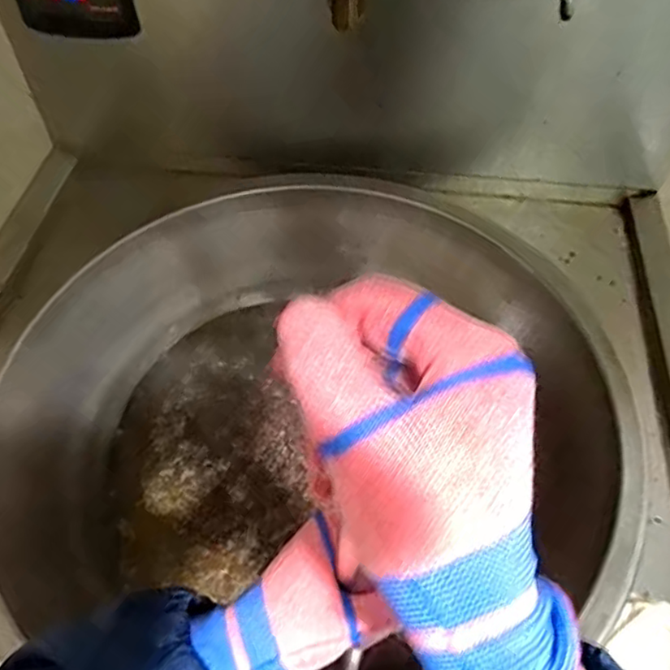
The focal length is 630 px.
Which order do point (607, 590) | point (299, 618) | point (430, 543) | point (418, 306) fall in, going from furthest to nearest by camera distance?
point (607, 590) → point (299, 618) → point (418, 306) → point (430, 543)

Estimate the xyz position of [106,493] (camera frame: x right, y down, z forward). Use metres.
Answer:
(-0.302, 0.210, 0.825)

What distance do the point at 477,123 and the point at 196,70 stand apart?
413 mm

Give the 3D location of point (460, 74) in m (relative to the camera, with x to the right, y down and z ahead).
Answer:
(0.178, -0.367, 0.886)

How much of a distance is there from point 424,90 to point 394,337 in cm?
79.9

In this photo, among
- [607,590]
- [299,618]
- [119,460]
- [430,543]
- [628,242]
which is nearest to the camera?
[430,543]

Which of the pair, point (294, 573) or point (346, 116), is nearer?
point (294, 573)

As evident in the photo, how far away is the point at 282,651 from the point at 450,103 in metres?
0.807

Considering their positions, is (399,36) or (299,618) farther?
(399,36)

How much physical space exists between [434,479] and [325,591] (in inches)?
6.68

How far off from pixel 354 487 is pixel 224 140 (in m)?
0.853

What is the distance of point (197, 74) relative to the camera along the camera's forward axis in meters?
0.879

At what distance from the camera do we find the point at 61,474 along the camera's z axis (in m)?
0.802

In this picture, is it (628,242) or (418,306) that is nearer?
(418,306)

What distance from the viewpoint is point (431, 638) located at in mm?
175

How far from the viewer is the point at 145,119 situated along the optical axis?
0.911 metres

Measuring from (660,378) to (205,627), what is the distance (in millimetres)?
692

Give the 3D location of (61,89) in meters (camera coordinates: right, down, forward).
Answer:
(-0.386, -0.346, 0.887)

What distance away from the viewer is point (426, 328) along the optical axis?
18.3 centimetres

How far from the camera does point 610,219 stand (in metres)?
0.969

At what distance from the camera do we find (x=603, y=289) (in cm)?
90.2

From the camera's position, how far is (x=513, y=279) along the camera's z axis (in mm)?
891

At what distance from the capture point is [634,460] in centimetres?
69.0
